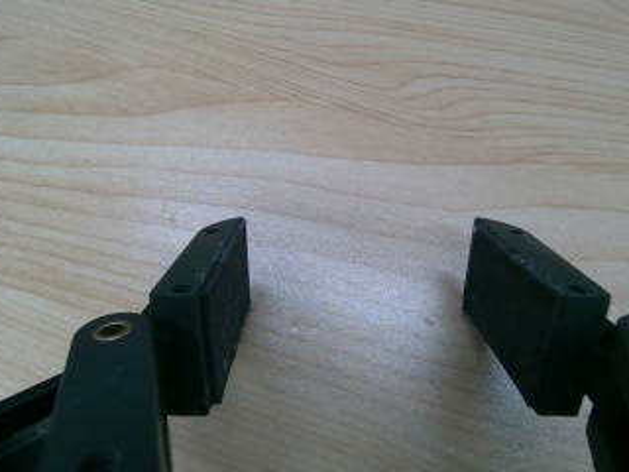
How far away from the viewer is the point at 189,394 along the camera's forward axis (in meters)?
0.07

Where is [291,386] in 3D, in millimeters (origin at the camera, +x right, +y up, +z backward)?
(-5, -36, -101)

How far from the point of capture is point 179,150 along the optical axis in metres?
0.14

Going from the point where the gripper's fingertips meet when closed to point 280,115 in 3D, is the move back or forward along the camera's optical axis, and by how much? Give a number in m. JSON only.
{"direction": "forward", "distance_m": 0.029}

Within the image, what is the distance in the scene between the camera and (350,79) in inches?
5.86

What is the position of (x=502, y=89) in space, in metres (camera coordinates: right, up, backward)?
(0.065, 0.051, -0.145)

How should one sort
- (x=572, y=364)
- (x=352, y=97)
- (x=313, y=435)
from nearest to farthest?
(x=572, y=364), (x=313, y=435), (x=352, y=97)

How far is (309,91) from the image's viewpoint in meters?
0.15

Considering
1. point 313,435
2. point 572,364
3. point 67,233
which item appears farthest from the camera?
point 67,233

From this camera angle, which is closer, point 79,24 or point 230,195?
point 230,195

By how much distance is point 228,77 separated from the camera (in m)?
0.15

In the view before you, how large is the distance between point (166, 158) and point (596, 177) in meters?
0.13

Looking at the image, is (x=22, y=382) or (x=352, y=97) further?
(x=352, y=97)

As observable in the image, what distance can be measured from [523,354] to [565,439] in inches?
1.47

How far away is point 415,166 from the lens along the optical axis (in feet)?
0.43

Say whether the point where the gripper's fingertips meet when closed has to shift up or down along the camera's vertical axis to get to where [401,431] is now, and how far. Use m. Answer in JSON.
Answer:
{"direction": "down", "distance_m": 0.038}

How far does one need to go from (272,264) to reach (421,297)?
41 millimetres

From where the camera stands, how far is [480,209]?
0.12 meters

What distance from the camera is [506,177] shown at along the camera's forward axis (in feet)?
0.42

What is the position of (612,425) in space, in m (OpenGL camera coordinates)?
(0.044, -0.028, -0.062)

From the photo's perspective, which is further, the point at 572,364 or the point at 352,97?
the point at 352,97

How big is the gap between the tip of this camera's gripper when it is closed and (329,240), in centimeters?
1.1

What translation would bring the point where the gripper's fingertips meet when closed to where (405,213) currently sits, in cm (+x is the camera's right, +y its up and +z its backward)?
(1.5, 1.3, -1.1)

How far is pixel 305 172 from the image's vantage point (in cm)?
13.1

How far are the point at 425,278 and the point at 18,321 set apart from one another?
4.16 inches

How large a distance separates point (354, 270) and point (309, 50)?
0.09 metres
